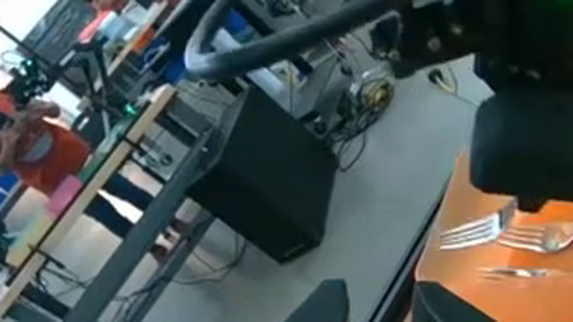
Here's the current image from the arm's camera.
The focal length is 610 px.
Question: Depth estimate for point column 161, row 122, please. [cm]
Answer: roughly 321.3 cm

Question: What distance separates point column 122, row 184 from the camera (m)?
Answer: roughly 3.342 m

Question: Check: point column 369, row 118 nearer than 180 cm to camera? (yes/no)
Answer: no

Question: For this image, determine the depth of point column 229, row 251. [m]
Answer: roughly 3.215 m

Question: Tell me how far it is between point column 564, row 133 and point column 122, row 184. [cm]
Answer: roughly 327.7 cm

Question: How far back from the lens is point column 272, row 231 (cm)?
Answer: roughly 255.0 cm

